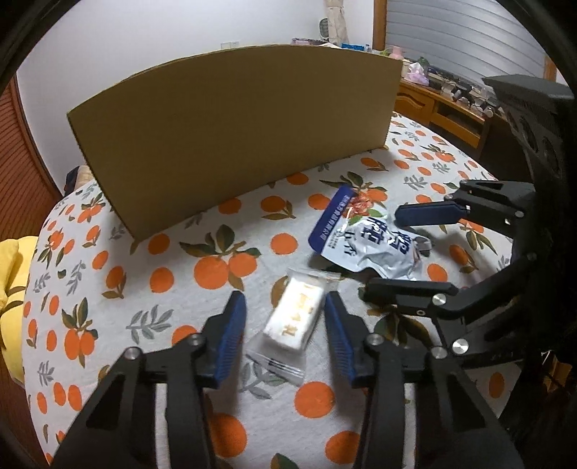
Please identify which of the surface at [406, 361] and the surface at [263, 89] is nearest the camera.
I'd say the surface at [406, 361].
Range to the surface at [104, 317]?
Approximately 11.4 cm.
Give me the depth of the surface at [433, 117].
Depth: 94.2 cm.
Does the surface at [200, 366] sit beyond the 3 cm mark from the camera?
yes
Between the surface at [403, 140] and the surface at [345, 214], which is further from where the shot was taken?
That's the surface at [403, 140].
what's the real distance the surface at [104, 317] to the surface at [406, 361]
~18.6 cm
